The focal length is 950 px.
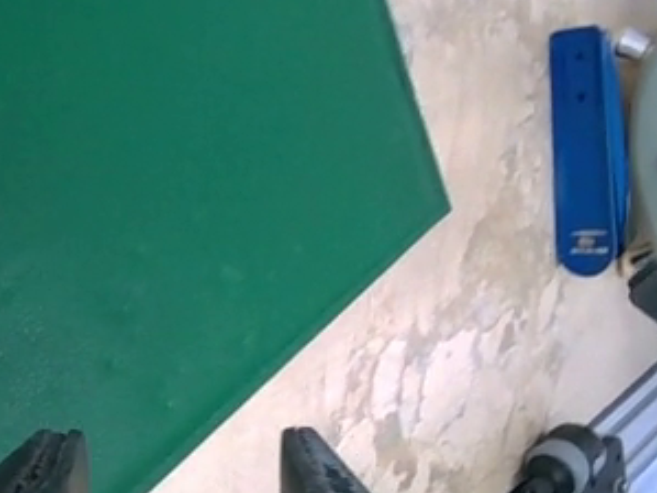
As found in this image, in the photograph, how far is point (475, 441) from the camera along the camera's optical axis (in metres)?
0.559

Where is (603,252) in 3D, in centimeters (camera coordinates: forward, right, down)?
(62.0, 17.2, 0.4)

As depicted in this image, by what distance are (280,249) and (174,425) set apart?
2.54 inches

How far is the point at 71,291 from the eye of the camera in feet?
0.765

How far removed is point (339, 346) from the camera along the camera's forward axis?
46.0 centimetres

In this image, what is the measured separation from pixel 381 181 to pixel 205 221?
84mm

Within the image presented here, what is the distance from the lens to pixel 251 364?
283mm

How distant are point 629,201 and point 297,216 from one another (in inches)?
16.10

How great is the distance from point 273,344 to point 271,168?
0.176ft

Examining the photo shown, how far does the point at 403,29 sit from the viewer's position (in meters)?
0.496

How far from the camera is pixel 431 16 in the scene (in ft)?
1.689

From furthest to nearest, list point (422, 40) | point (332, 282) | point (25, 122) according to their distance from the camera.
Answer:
point (422, 40) > point (332, 282) > point (25, 122)

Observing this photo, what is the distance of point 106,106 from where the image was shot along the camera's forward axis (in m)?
0.241

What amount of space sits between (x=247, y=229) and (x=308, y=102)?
49mm

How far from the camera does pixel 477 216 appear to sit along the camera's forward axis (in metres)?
0.553

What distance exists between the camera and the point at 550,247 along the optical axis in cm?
62.3

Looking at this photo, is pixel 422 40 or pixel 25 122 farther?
pixel 422 40

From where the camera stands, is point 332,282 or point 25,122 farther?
point 332,282

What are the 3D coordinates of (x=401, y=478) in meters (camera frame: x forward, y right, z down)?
(0.502, 0.037, 0.123)

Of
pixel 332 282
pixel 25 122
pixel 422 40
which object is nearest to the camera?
pixel 25 122

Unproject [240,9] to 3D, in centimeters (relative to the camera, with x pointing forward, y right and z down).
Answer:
(27.9, -2.7, -6.9)

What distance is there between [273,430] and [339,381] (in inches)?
1.98
